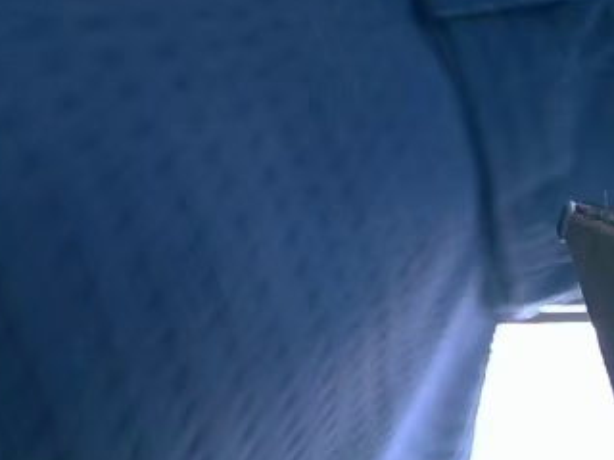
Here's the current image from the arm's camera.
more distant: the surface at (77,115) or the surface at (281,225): the surface at (281,225)
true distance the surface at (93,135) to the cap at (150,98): 1cm
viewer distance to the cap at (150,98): 8cm
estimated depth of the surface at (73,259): 7cm
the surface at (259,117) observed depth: 9cm
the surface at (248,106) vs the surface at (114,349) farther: the surface at (248,106)
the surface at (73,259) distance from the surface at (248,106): 3cm
